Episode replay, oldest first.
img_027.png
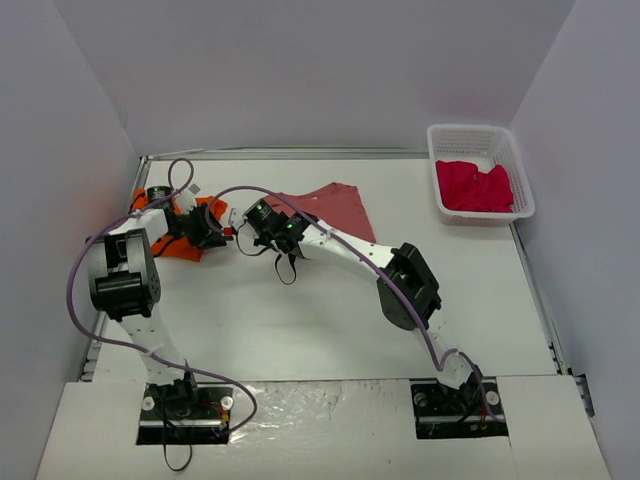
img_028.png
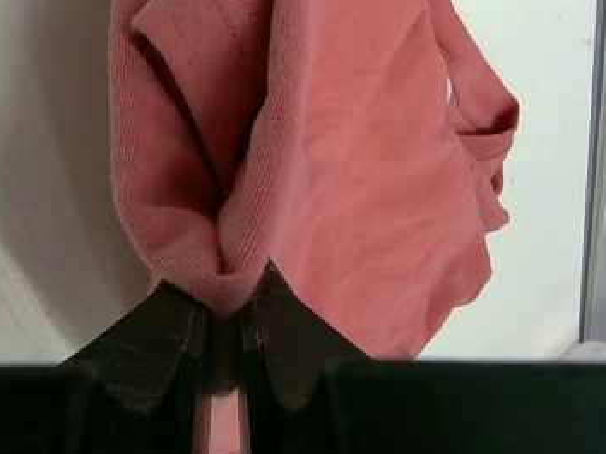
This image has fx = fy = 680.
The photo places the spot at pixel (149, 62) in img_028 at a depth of 13.1 centimeters.
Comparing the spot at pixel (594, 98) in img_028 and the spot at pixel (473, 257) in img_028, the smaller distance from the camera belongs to the spot at pixel (473, 257) in img_028.
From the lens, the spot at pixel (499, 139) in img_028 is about 38.9 centimeters away.
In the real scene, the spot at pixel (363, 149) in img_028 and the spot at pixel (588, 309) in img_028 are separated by 45.4 centimeters, point to point.
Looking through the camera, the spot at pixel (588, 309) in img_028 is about 64.8 centimeters away.
